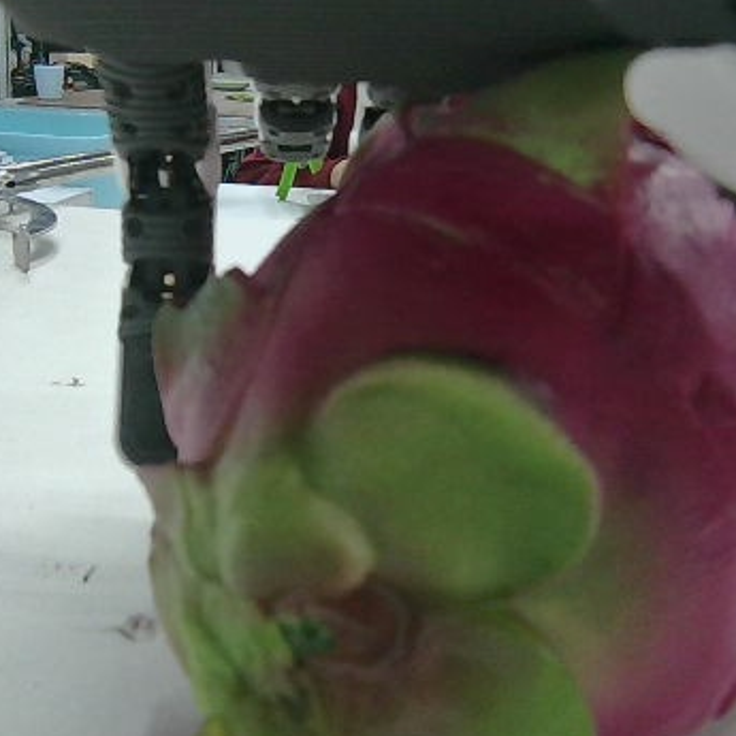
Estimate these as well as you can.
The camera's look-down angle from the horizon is 19°.
